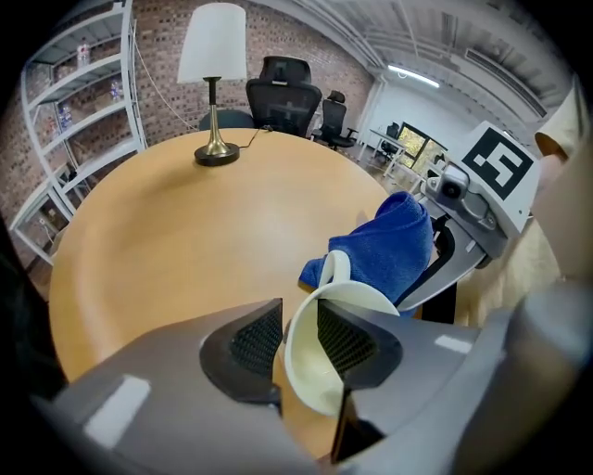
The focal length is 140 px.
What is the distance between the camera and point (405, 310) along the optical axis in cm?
9.7

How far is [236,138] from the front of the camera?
1.529 ft

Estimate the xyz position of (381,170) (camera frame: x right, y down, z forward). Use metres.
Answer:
(1.977, -1.510, 2.868)

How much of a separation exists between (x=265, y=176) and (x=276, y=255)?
0.213 meters

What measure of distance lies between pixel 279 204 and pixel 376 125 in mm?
5018

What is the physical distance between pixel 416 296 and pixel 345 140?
2.740 m

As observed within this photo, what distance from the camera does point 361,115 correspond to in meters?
3.306

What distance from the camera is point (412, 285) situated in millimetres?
99

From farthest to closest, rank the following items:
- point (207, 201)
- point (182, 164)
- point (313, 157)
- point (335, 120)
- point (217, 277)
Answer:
point (335, 120), point (313, 157), point (182, 164), point (207, 201), point (217, 277)

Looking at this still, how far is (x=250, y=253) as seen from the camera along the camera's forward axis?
19.0 cm

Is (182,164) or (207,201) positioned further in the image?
(182,164)

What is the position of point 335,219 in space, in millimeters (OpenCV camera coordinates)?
(75, -28, 271)

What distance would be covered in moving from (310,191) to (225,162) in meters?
0.240

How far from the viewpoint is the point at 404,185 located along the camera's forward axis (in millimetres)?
2620

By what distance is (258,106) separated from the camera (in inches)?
29.30

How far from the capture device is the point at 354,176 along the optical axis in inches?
16.77

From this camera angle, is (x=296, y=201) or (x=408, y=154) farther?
(x=408, y=154)
